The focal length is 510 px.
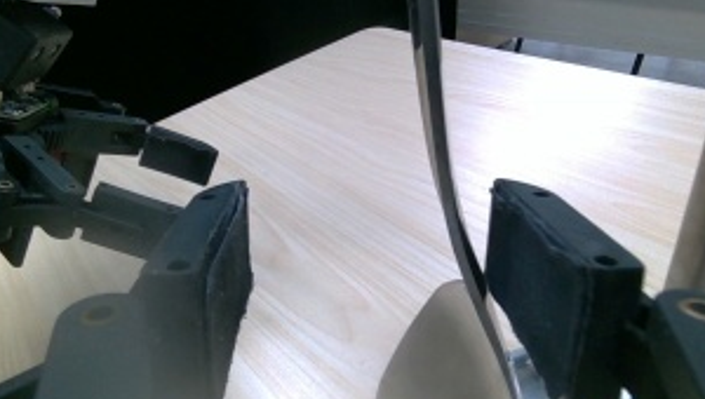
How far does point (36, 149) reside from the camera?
0.191 meters

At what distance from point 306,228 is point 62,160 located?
0.162 m

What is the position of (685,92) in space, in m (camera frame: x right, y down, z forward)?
(0.269, -0.087, 0.423)

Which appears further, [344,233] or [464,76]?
[464,76]

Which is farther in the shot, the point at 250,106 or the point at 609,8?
the point at 609,8

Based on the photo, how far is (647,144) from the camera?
1.229ft

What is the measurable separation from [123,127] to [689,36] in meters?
1.389

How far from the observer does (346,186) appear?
0.388 m

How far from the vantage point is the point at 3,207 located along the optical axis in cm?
16.2

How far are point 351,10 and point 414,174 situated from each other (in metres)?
0.837

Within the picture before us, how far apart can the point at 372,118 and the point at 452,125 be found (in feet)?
0.246

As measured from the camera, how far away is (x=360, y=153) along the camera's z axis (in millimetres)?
423

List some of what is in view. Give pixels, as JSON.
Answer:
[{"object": "thin handle", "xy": [428, 83]}]

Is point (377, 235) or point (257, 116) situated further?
point (257, 116)

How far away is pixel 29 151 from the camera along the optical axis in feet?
0.615

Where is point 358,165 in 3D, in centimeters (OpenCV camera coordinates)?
(0.4, -2.7, 41.0)

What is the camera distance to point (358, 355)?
0.860 ft

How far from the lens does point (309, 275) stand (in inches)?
12.39
